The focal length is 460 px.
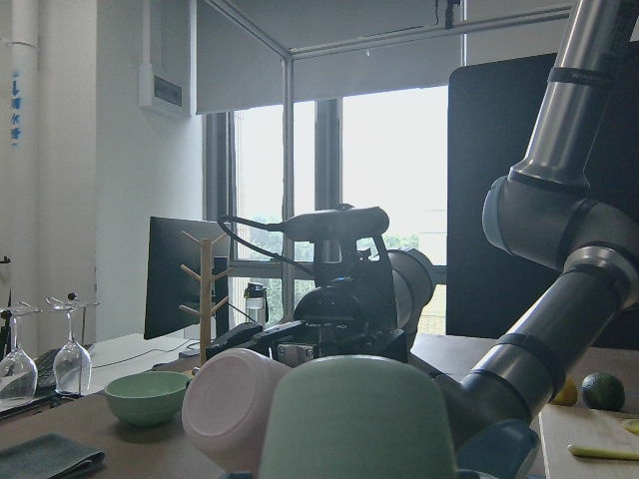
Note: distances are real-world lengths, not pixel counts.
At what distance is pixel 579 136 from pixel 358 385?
1.944 feet

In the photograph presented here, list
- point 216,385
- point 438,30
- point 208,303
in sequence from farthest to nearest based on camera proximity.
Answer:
point 438,30
point 208,303
point 216,385

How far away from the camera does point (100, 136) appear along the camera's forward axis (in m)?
2.416

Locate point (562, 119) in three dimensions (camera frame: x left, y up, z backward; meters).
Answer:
(-0.310, 0.157, -0.593)

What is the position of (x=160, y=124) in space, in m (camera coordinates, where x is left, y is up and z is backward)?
(0.983, 0.727, -2.859)

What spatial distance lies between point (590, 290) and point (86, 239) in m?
2.412

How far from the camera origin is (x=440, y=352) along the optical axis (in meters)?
1.206

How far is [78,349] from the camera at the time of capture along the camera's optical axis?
1.074 m

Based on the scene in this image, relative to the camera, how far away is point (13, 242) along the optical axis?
239.8cm

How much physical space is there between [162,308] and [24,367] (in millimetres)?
339

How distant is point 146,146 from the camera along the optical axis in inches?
108.06

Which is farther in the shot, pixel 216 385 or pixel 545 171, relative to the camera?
pixel 545 171

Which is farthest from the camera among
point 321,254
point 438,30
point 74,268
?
point 74,268

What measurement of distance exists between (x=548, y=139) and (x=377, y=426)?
0.596m

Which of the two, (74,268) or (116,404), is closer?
(116,404)

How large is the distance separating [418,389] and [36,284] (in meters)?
2.768

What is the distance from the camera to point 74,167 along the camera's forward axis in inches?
94.88

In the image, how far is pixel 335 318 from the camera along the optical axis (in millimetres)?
369

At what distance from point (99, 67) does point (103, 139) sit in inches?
14.53

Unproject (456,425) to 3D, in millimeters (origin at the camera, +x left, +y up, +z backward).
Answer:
(-122, -163, -413)

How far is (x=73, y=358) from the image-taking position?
1.065 m

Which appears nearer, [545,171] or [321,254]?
[321,254]

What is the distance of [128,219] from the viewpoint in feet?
8.540
